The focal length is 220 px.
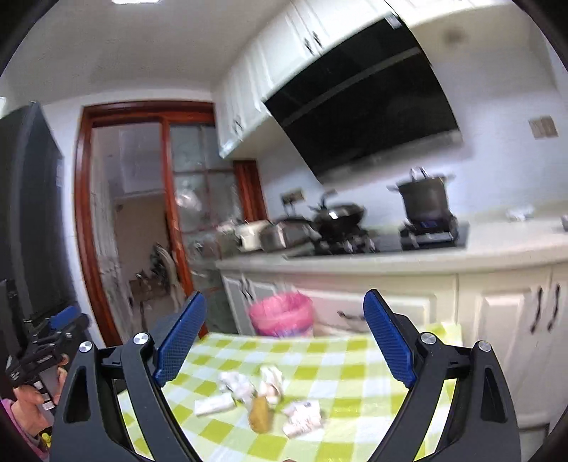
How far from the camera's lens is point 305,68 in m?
0.853

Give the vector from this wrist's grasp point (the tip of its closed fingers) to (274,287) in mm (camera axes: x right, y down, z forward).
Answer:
(-56, 225, 944)

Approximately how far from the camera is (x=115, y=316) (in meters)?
1.507

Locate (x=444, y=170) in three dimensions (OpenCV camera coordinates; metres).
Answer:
(0.777, -0.316, 0.830)

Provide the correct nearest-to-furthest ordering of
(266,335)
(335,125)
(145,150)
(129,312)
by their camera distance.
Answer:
(266,335) < (335,125) < (129,312) < (145,150)

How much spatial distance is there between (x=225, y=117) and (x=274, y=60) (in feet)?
2.257

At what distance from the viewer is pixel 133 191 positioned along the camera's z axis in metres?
4.054

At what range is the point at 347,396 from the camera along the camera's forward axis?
13.32 inches

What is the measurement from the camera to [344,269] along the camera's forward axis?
69.0 cm

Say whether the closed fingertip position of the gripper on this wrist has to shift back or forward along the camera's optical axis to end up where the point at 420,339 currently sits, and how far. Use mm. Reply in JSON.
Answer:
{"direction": "back", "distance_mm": 61}

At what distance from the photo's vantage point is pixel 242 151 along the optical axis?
5.512 feet

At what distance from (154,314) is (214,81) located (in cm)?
339.9

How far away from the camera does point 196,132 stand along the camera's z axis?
1.732 metres

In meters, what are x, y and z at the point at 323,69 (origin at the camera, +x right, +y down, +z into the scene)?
(0.182, -0.785, 0.811)

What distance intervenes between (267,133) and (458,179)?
1.234 m

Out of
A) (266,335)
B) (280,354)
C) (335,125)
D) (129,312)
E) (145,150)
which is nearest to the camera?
(280,354)

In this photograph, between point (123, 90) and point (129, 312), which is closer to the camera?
point (123, 90)

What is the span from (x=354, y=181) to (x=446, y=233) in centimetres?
74.4

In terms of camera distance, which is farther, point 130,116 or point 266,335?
point 130,116

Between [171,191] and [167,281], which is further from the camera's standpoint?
[167,281]

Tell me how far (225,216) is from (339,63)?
150.0cm

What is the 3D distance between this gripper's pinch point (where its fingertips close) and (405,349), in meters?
0.078

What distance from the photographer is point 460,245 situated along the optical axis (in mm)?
466

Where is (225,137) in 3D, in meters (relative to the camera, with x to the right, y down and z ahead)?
(-0.482, -0.794, 1.606)

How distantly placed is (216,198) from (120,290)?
2.006m

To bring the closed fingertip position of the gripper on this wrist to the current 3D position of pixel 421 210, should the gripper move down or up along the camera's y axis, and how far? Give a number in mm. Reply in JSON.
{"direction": "up", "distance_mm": 122}

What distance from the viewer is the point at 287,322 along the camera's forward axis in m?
0.684
